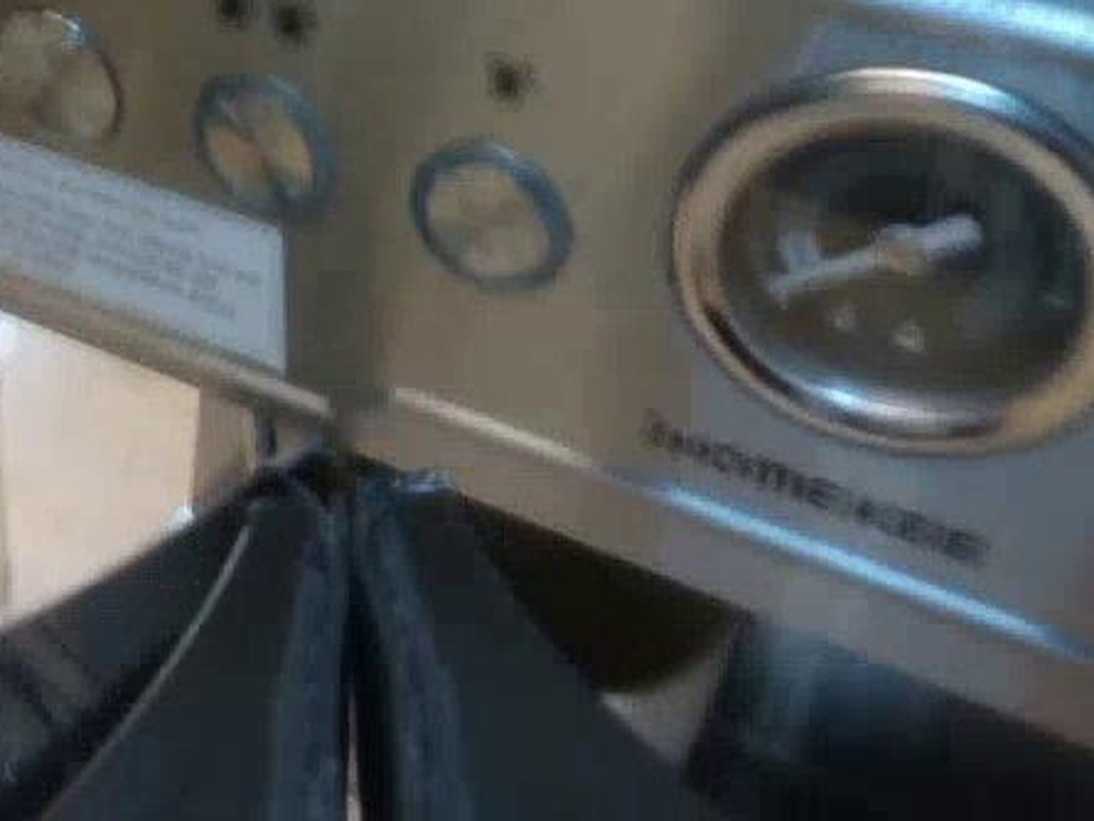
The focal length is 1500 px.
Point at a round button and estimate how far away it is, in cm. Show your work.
Location: (52, 72)
Endpoints: (4, 22), (112, 130)
Apparent size = sqrt((112 - 4)^2 + (130 - 22)^2) = 153 px
True size: about 1.9 cm
Depth = focal length * true size / apparent size = 1500 * 1.9 / 153 = 18.6 cm
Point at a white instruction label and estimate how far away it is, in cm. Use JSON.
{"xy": [129, 244], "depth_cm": 20.7}
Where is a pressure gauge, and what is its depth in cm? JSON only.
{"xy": [888, 232], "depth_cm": 15.7}
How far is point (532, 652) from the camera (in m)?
0.088
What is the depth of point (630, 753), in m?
0.077
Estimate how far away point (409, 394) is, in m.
0.198
